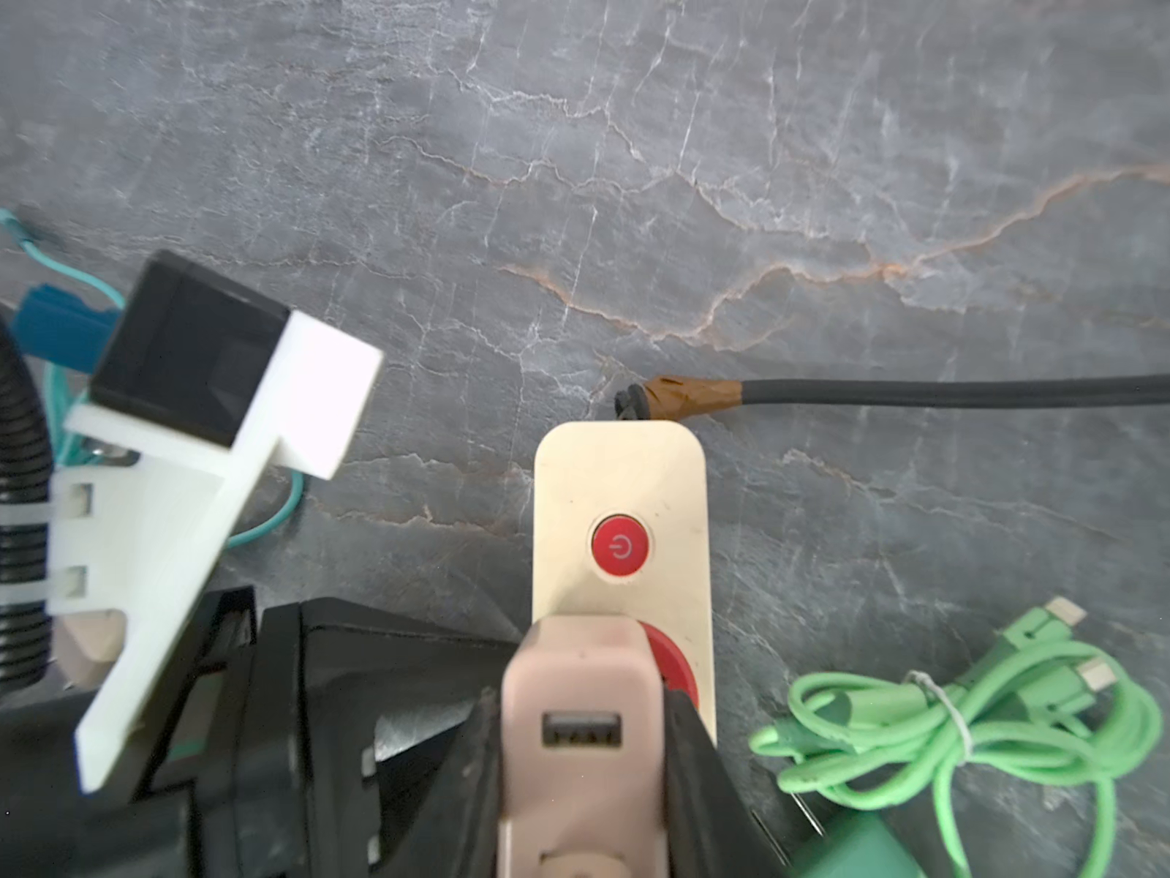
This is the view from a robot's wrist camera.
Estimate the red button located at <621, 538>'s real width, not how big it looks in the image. About 1.4 cm
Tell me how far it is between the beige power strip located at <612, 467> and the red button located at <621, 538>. About 1.7 cm
